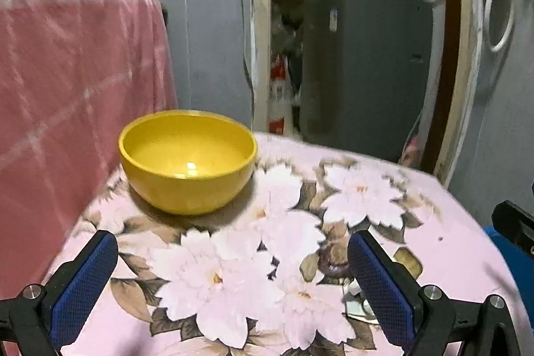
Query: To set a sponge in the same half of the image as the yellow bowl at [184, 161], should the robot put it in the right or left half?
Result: Left
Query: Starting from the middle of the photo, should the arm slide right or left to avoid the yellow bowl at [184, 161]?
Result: Right
